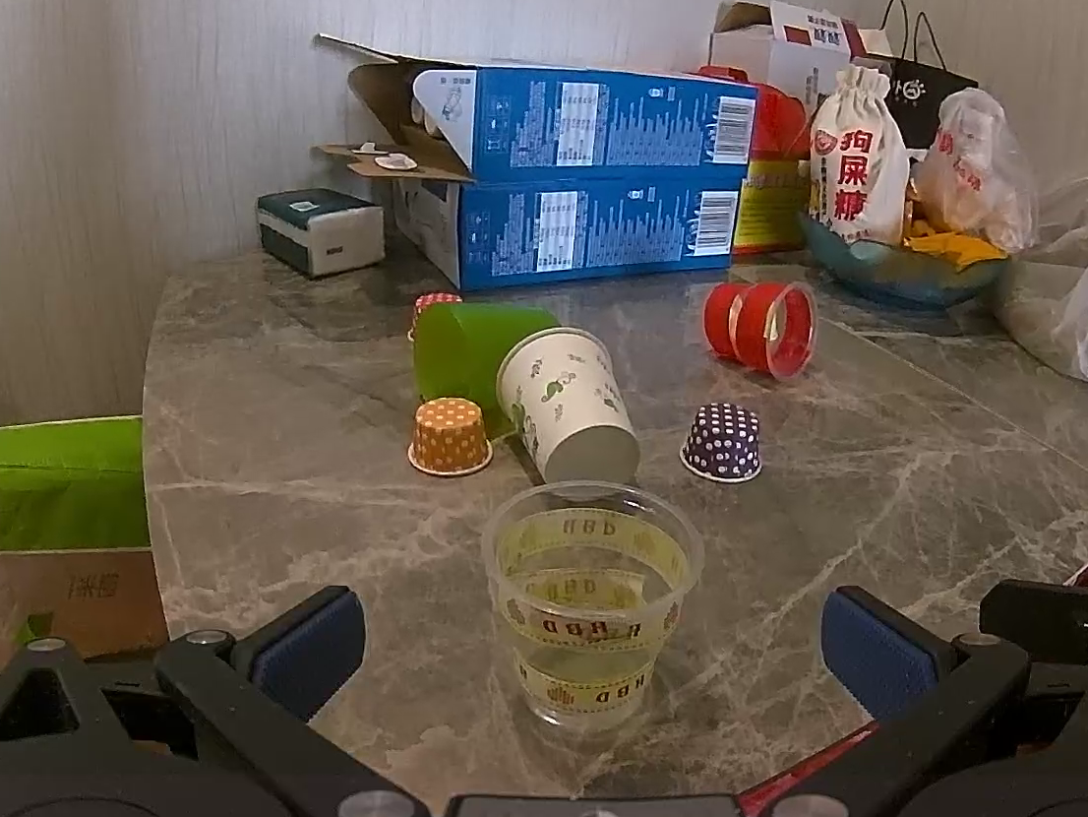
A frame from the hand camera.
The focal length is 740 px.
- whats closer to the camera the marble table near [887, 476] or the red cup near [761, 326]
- The marble table.
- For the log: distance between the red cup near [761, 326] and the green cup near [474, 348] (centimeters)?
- 21.3 centimeters.
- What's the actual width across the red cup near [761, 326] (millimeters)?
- 89 millimeters.
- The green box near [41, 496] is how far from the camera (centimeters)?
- 39.7 centimeters.
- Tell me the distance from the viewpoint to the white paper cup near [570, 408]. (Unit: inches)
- 15.1 inches.
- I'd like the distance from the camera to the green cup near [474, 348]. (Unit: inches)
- 16.9 inches.
